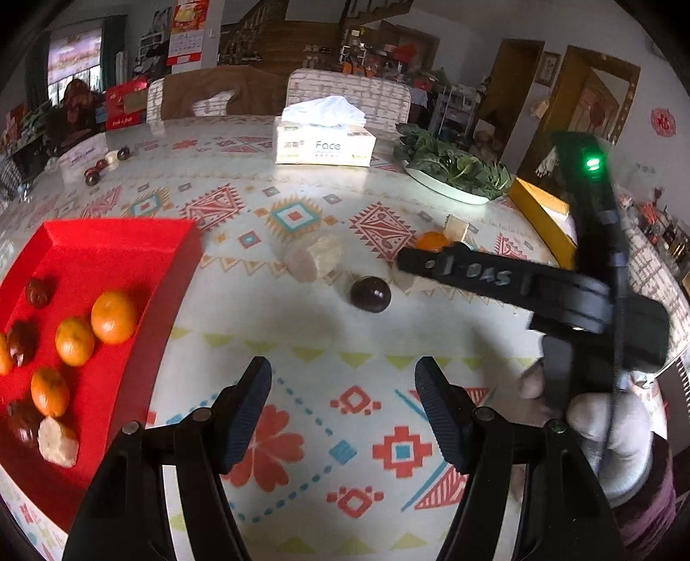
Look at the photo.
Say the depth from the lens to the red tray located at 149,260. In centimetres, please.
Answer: 18.3 cm.
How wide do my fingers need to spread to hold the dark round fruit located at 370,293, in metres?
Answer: 0.029 m.
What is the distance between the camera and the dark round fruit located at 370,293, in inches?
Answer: 7.1 in.
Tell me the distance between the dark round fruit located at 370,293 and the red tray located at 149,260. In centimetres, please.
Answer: 18.8 cm.
